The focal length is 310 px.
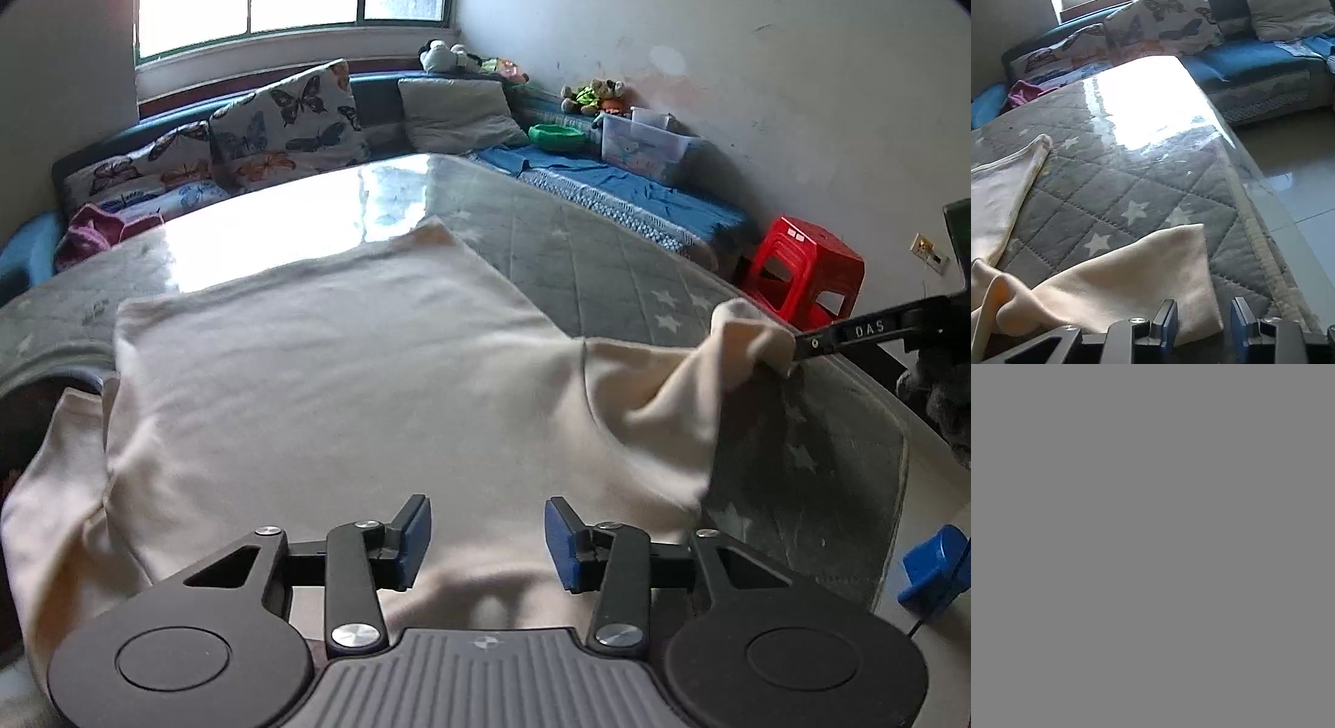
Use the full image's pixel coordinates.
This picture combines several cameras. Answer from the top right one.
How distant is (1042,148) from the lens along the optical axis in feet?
1.234

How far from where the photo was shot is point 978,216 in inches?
12.49

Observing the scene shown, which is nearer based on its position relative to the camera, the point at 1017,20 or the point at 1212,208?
the point at 1212,208

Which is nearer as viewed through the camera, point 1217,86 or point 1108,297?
point 1108,297

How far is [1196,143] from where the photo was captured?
30.6 cm

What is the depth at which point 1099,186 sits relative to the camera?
294 millimetres

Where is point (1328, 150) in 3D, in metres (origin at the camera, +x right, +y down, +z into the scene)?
(0.800, -0.173, 1.273)

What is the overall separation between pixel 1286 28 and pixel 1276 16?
4.93 inches

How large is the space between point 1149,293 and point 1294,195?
1.107 metres

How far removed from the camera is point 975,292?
0.701 feet

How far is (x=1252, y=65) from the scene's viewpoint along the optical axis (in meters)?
1.351

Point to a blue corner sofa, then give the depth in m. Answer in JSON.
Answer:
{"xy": [1286, 55], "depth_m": 1.390}

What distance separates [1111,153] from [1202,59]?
56.01 inches

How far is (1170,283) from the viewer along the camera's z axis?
162 millimetres

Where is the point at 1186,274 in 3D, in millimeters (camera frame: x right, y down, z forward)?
(18, 51, 168)

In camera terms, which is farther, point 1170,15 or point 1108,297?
point 1170,15

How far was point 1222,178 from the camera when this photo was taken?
25.5cm

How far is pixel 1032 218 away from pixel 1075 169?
74 millimetres
